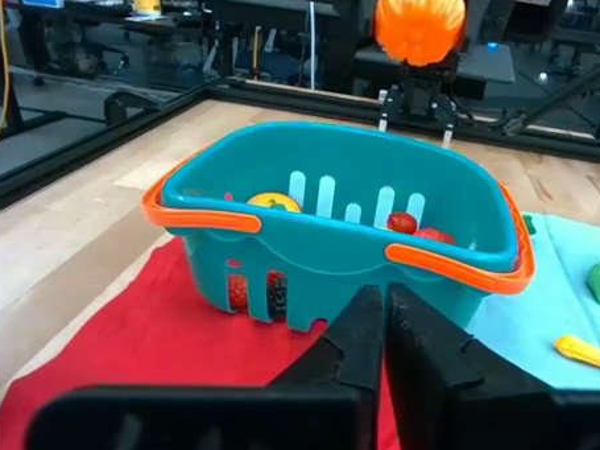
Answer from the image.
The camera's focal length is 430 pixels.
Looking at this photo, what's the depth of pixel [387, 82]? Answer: 40.2 in.
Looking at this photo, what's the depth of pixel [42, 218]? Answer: 15.9 in.
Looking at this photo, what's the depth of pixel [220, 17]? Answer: 44.2 in.
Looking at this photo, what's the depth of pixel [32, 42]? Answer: 146.6 in.
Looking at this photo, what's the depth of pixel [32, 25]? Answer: 145.4 in.
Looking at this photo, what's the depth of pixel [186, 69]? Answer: 144.0 in.
